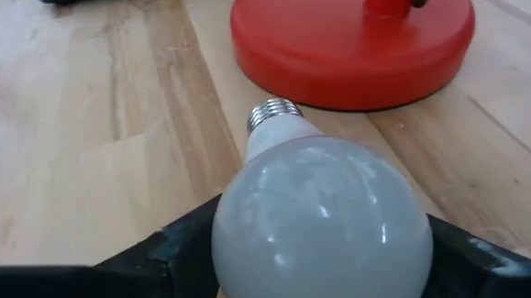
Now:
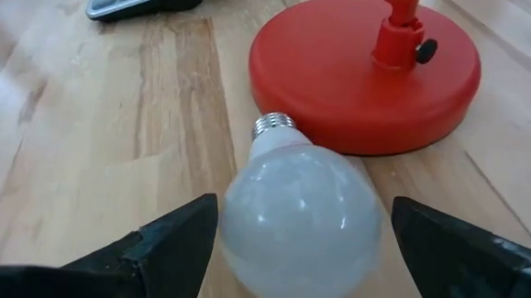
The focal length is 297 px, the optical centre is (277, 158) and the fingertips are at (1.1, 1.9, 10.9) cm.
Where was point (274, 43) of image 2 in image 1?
[255, 4]
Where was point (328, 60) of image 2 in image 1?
[316, 16]
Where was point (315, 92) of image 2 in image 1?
[307, 47]
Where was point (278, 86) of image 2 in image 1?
[267, 46]
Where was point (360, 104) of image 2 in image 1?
[356, 57]
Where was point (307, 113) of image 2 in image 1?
[300, 70]
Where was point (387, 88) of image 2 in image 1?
[382, 38]
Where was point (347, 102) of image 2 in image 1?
[341, 55]
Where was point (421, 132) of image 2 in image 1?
[422, 81]
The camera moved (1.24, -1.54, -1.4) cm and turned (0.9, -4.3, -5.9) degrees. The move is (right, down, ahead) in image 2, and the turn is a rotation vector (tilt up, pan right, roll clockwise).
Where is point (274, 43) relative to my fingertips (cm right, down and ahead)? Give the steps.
Match in image 1: (255, 4)
Lens distortion: small
Without the rotation = (255, 4) rotated by (-0.9, 4.3, 5.9) degrees = (293, 10)
Disparity in y = 10 − 43 = -33 px
Pixels from centre = 10 − 158 = -148 px
Depth = (focal length × move down − pixels from centre × move ahead) ÷ disparity = (297 × (-1.54) − (-148) × (-1.4)) ÷ (-33) = (-457.38 − 207.2) ÷ (-33) = -664.58 ÷ (-33) = 20.1 cm
Right of the camera = (x − centre x) × depth ÷ focal length = (274 − 277) × 20.1 ÷ 297 = -0.2 cm
Down from the camera = (y − centre y) × depth ÷ focal length = (43 − 158) × 20.1 ÷ 297 = -7.8 cm
From the fingertips = (right, down, depth) − fingertips = (-0.2, -7.8, 20.1) − (1.1, 1.9, 10.9) = (-1.3, -9.7, 9.2) cm
Between the fingers? no
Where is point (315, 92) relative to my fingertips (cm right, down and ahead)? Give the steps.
Match in image 1: (307, 47)
Lens distortion: small
Without the rotation = (307, 47) rotated by (-0.9, 4.3, 5.9) degrees = (341, 56)
Disparity in y = 56 − 92 = -36 px
Pixels from centre = 56 − 158 = -102 px
Depth = (focal length × move down − pixels from centre × move ahead) ÷ disparity = (297 × (-1.54) − (-102) × (-1.4)) ÷ (-36) = (-457.38 − 142.8) ÷ (-36) = -600.18 ÷ (-36) = 16.7 cm
Right of the camera = (x − centre x) × depth ÷ focal length = (315 − 277) × 16.7 ÷ 297 = 2.1 cm
Down from the camera = (y − centre y) × depth ÷ focal length = (92 − 158) × 16.7 ÷ 297 = -3.7 cm
From the fingertips = (right, down, depth) − fingertips = (2.1, -3.7, 16.7) − (1.1, 1.9, 10.9) = (1.0, -5.6, 5.8) cm
Between the fingers? no
